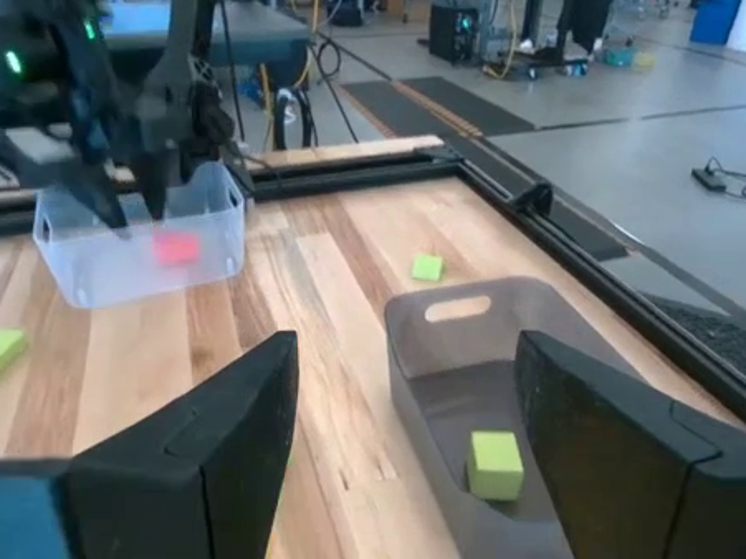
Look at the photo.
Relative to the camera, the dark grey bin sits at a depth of forty-five centimetres.
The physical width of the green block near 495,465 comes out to three centimetres.
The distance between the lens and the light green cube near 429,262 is fifty-eight centimetres.
